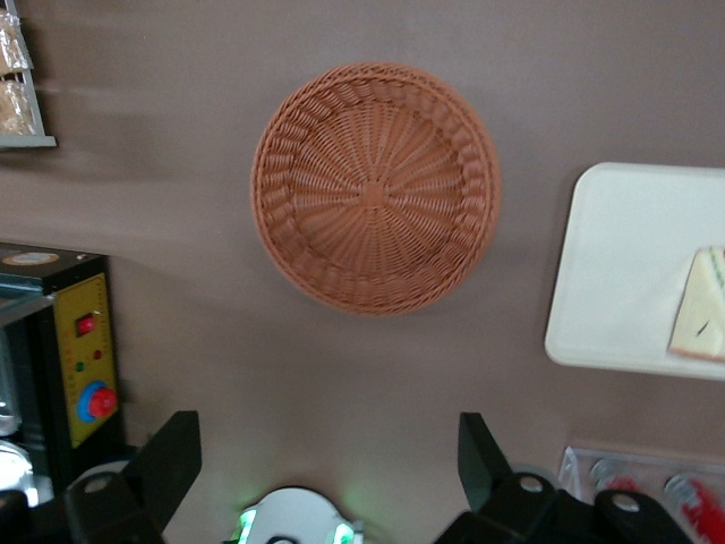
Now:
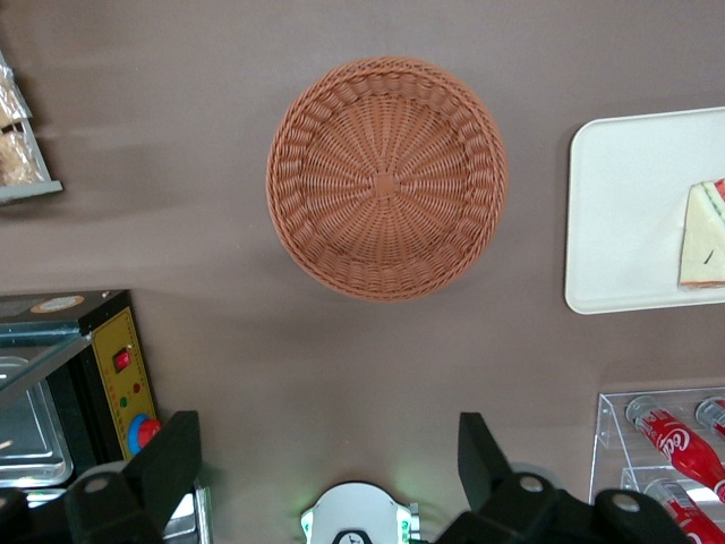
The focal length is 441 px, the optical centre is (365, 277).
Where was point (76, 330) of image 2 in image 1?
[39, 288]
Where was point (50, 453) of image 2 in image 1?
[1, 405]
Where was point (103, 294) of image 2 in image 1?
[79, 256]
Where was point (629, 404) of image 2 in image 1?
[595, 464]
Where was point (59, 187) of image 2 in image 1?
[53, 143]
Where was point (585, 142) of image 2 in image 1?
[591, 184]
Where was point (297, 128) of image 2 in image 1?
[291, 123]
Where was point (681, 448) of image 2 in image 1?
hidden
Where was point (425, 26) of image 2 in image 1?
[441, 38]
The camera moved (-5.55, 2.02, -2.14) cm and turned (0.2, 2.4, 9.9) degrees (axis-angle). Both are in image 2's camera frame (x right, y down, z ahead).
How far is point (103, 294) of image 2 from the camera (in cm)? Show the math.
In image 1: (79, 256)
Lens distortion: small
Corrected for the turn = (79, 256) rotated by (-0.2, -2.4, -9.9) degrees = (53, 309)
Shift in x = 53 − 103 = -50 px
Pixels from centre = 53 − 365 = -312 px
Depth = (focal length × move right − pixels from centre × move ahead) / shift = (441 × (-5.55) − (-312) × (-2.14)) / (-50) = (-2447.55 − 667.68) / (-50) = -3115.23 / (-50) = 62.3 cm
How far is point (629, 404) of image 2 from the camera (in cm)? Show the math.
In image 1: (595, 464)
Lens distortion: small
Corrected for the turn = (595, 464) rotated by (-0.2, -2.4, -9.9) degrees = (600, 422)
Shift in x = 600 − 629 = -29 px
Pixels from centre = 600 − 365 = 235 px
Depth = (focal length × move right − pixels from centre × move ahead) / shift = (441 × (-5.55) − 235 × (-2.14)) / (-29) = (-2447.55 − (-502.9)) / (-29) = -1944.65 / (-29) = 67.1 cm
